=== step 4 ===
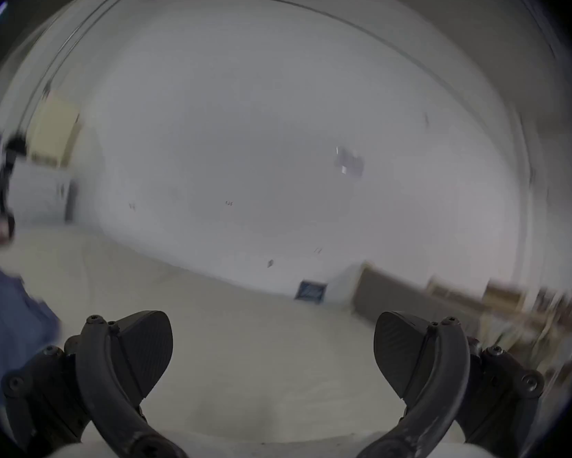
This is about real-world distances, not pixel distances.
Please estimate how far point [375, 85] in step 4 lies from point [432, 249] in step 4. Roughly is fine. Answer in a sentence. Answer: The actual distance between point [375, 85] in step 4 and point [432, 249] in step 4 is close to 149cm.
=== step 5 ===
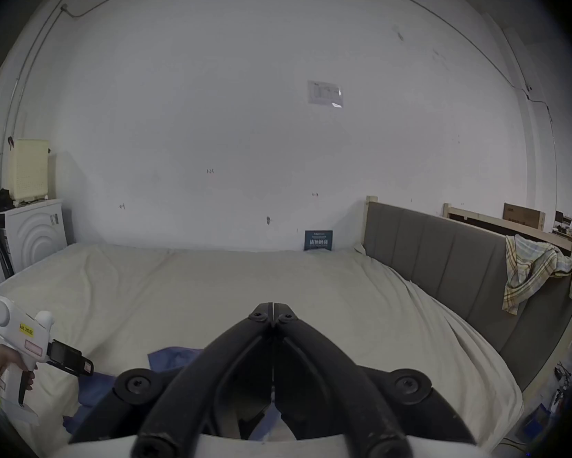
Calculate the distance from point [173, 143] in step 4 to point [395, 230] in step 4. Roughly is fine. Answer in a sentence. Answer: The distance of point [173, 143] in step 4 from point [395, 230] in step 4 is about 166cm.
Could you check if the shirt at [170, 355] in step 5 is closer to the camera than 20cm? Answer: Nope
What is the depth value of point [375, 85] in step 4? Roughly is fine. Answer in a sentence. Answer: Point [375, 85] in step 4 is at a depth of 125cm.
